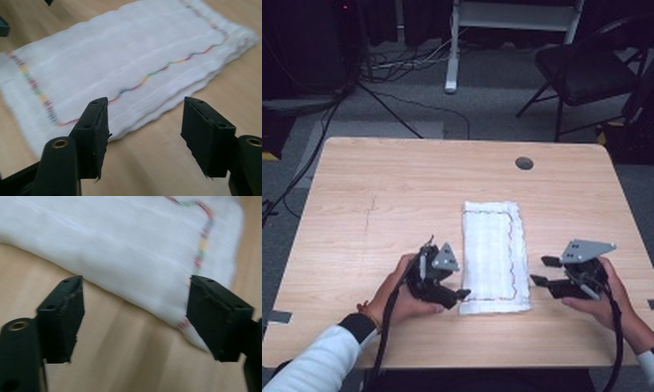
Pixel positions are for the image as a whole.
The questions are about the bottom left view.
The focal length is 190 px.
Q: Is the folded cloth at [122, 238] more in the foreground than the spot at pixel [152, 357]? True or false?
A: false
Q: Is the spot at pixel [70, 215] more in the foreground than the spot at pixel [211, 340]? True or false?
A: false
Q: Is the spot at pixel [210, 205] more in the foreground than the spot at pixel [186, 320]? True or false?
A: false
